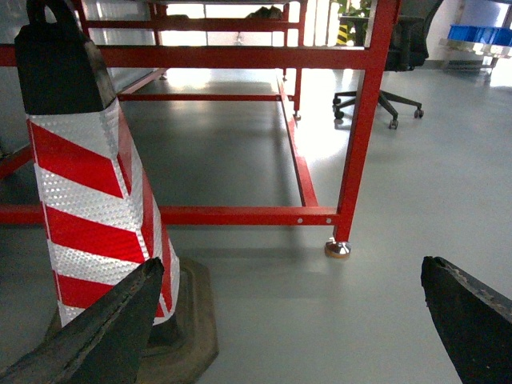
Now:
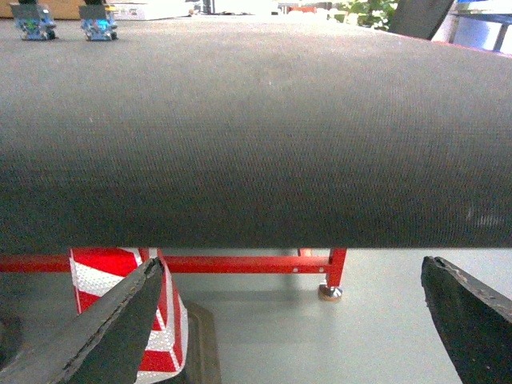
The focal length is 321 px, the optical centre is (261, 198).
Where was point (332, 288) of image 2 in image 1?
[340, 244]
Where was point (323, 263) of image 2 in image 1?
[331, 213]
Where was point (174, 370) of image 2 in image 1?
[162, 315]
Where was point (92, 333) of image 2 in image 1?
on the gripper
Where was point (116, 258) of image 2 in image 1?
[91, 165]
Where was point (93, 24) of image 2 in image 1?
out of view
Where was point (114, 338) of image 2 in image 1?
on the gripper
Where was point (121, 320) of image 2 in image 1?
on the gripper
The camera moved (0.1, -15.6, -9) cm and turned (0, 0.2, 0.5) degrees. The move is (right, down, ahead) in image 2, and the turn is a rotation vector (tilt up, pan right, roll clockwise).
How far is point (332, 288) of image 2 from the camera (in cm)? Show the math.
Same point in image 1: (340, 244)
Lens distortion: small
Corrected for the turn = (340, 244) rotated by (0, -0.2, -0.5) degrees = (339, 243)
Shift in y = 243 - 288 = -45 px
Pixels from centre = 243 - 198 = 45 px
Depth = (focal length * move down - pixels from centre * move ahead) / shift = (321 * (-15.6) - 45 * (-9)) / (-45) = (-5007.6 - (-405)) / (-45) = -4602.6 / (-45) = 102.3 cm
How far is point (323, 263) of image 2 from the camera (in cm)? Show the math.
Same point in image 1: (331, 213)
Lens distortion: small
Corrected for the turn = (331, 213) rotated by (0, -0.2, -0.5) degrees = (330, 212)
Shift in y = 212 - 263 = -51 px
Pixels from centre = 212 - 198 = 14 px
Depth = (focal length * move down - pixels from centre * move ahead) / shift = (321 * (-15.6) - 14 * (-9)) / (-51) = (-5007.6 - (-126)) / (-51) = -4881.6 / (-51) = 95.7 cm
